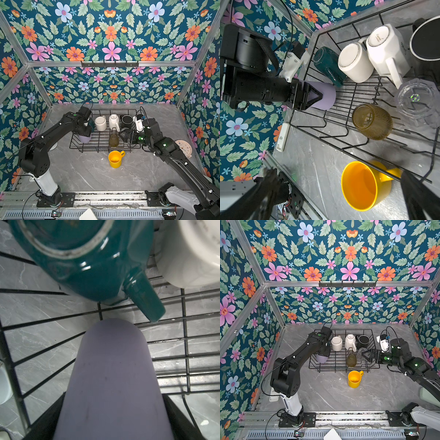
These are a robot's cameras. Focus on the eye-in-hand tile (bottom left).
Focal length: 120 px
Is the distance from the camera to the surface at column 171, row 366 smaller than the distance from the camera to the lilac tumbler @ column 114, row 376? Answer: No
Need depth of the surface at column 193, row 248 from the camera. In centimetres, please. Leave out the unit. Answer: 7.2
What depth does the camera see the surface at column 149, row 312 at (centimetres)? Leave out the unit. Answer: 9.4
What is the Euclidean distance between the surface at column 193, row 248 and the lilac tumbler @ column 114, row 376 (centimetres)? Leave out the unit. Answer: 8.6
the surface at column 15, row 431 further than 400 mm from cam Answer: No
